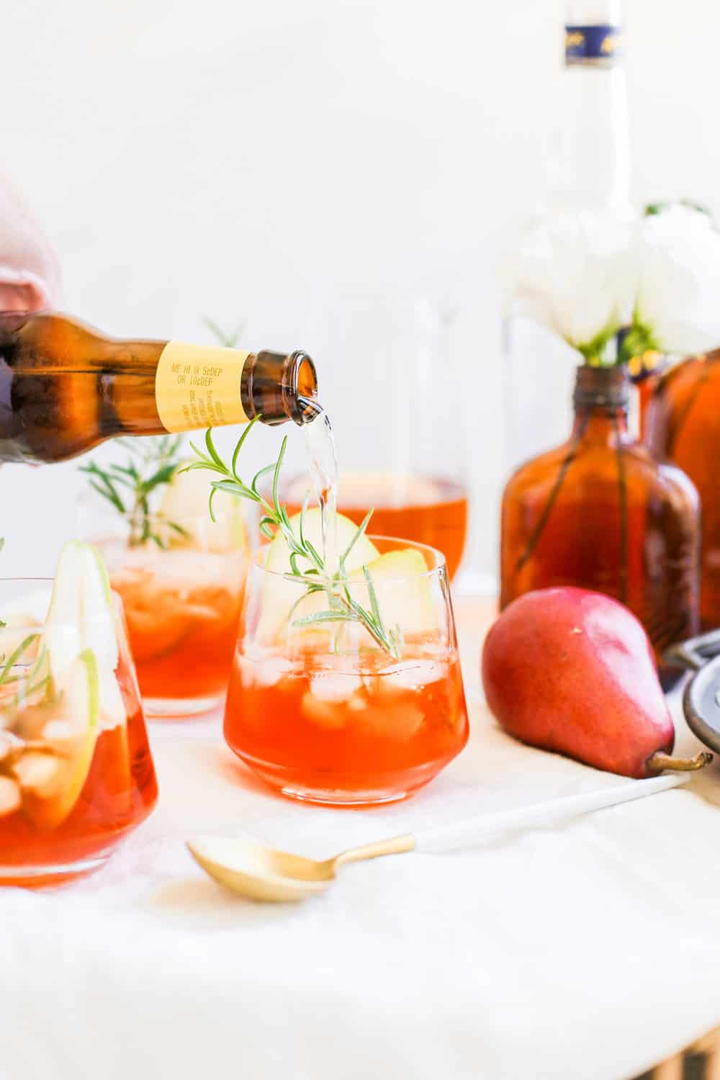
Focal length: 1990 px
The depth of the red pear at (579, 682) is 79 cm.
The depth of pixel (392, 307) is 100 cm.
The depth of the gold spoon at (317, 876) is 68 cm.
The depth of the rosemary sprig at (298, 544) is 75 cm.
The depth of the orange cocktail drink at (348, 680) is 72 cm.
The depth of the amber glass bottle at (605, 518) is 90 cm.
